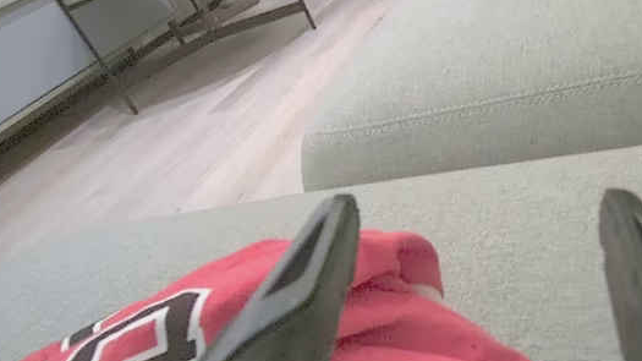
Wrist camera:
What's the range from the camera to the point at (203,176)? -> ~159.5 centimeters
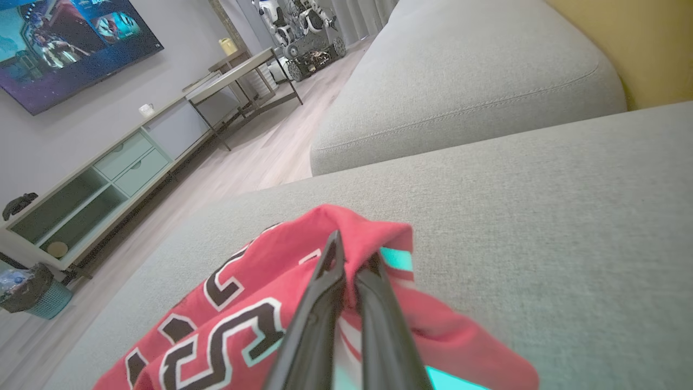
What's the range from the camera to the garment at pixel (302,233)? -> ~11.3 centimeters
